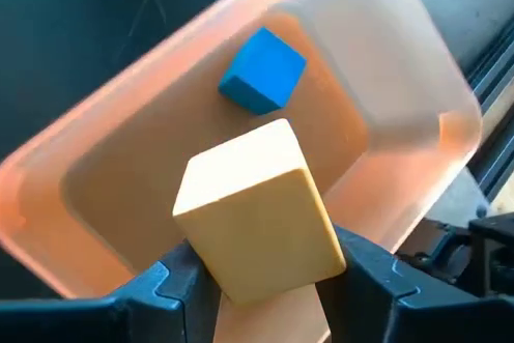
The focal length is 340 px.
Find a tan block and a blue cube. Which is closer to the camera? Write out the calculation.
Tan block: pixel (257, 210), depth ≈ 7.3 cm
Blue cube: pixel (261, 70), depth ≈ 16.4 cm
Comparison: 7.3 < 16.4
Closer: tan block
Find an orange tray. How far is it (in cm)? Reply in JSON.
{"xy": [24, 194], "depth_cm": 16.2}
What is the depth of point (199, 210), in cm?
7.3
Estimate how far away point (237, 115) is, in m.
0.195
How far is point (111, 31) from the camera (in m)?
0.176
